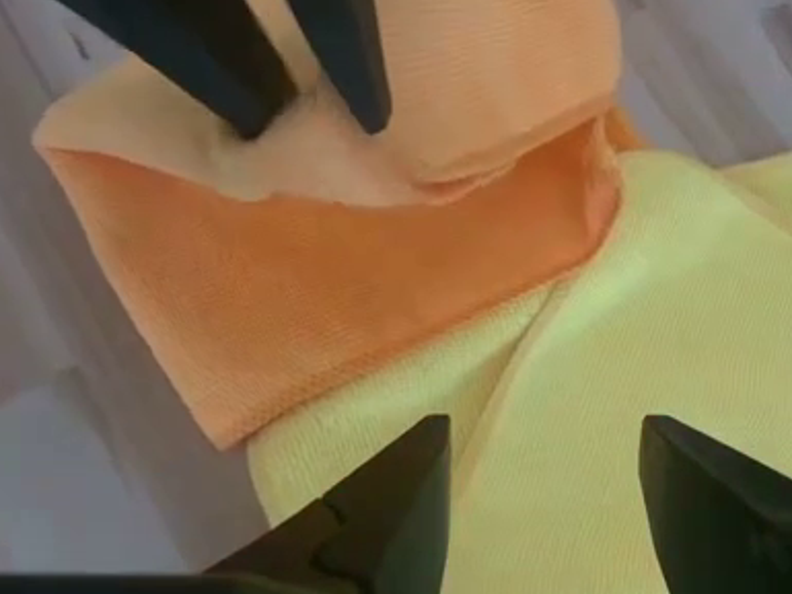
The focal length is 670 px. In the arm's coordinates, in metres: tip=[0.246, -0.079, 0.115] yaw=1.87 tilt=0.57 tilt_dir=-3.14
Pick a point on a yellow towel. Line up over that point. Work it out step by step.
Yellow towel: at (790, 364)
Where the gripper would land: (449, 443)
Offset right in the picture ≈ 0.131 m
Offset up in the picture ≈ 0.032 m
Picture right, in the arm's axes = (cos(yaw), sin(yaw)) = (cos(1.87), sin(1.87)) = (-0.295, 0.956)
Picture up, in the arm's axes = (-sin(yaw), cos(yaw)) = (-0.956, -0.295)
Move = offset right × picture right + offset up × picture up = 0.131 × (-0.295, 0.956) + 0.032 × (-0.956, -0.295) = (-0.069, 0.116) m
Goal = tip + move = (0.246, -0.079) + (-0.069, 0.116) = (0.177, 0.037) m
Length of the move = √((-0.069)² + 0.116²) = 0.135 m
Already lined up (within 0.02 m)? 0.135 ≥ 0.02, so no
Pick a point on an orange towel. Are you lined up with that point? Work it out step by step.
Orange towel: at (340, 282)
Where the gripper would land: (449, 443)
Offset right in the picture ≈ -0.040 m
Offset up in the picture ≈ 0.055 m
Picture right, in the arm's axes = (cos(yaw), sin(yaw)) = (cos(1.87), sin(1.87)) = (-0.295, 0.956)
Picture up, in the arm's axes = (-sin(yaw), cos(yaw)) = (-0.956, -0.295)
Move = offset right × picture right + offset up × picture up = -0.040 × (-0.295, 0.956) + 0.055 × (-0.956, -0.295) = (-0.041, -0.054) m
Goal = tip + move = (0.246, -0.079) + (-0.041, -0.054) = (0.205, -0.133) m
Length of the move = √((-0.041)² + (-0.054)²) = 0.068 m
Lined up (within 0.02 m)? 0.068 ≥ 0.02, so no
